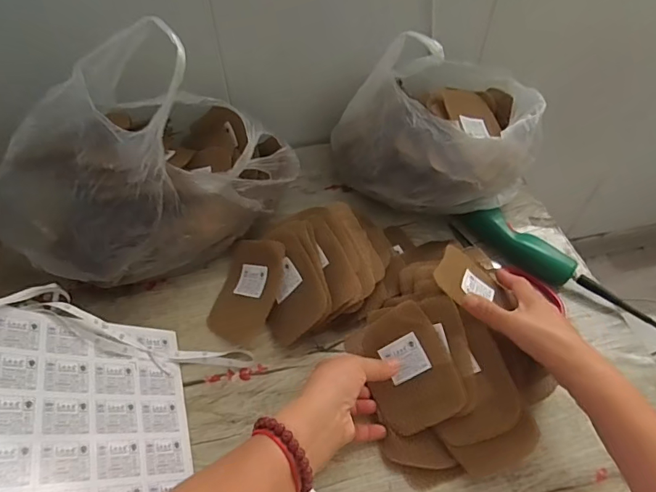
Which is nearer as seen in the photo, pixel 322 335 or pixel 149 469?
pixel 149 469

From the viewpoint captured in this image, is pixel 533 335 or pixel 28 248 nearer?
pixel 533 335

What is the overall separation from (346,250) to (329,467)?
234 millimetres

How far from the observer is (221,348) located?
528 millimetres

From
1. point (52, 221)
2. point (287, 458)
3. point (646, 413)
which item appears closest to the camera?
point (287, 458)

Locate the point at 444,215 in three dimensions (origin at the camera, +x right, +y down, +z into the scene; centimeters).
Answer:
(17.2, -4.5, 65.4)

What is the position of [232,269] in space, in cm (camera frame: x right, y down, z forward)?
(-12.7, 3.2, 59.0)

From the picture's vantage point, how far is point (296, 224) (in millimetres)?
553

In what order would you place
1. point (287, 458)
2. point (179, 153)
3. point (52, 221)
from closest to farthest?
point (287, 458) < point (52, 221) < point (179, 153)

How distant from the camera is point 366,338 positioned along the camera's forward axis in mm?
487

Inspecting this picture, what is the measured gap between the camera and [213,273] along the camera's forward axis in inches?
23.79

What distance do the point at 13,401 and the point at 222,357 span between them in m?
0.20

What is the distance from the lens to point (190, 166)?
599 mm

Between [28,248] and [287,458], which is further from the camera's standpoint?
[28,248]

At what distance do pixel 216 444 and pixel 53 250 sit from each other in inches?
10.53

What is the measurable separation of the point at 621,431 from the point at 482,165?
0.31 m

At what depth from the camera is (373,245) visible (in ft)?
1.87

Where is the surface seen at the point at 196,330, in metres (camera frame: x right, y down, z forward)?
(-0.163, 0.104, 0.548)

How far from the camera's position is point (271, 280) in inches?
21.54

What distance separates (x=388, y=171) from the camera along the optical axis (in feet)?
2.00

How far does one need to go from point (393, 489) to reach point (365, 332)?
0.16 metres

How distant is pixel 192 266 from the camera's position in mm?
604

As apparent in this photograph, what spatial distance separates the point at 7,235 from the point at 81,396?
18.8 cm
